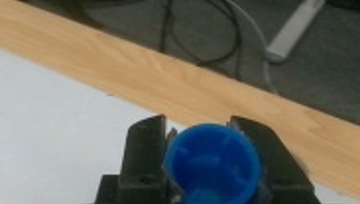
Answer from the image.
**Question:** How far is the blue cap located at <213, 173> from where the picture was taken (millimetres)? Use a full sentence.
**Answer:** From the lens, the blue cap located at <213, 173> is about 95 millimetres away.

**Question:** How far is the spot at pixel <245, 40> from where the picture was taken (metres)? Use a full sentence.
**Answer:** Relative to the camera, the spot at pixel <245, 40> sits at a depth of 1.528 metres.

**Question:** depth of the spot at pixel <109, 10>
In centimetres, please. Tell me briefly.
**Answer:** The depth of the spot at pixel <109, 10> is 163.2 centimetres.

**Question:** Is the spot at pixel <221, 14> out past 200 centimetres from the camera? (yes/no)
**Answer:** no

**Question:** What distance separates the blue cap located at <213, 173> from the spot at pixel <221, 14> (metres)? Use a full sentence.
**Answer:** The Euclidean distance from the blue cap located at <213, 173> to the spot at pixel <221, 14> measures 1.586 metres.

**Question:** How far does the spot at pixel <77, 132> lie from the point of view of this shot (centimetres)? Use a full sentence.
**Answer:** From where the picture was taken, the spot at pixel <77, 132> is about 33.8 centimetres away.

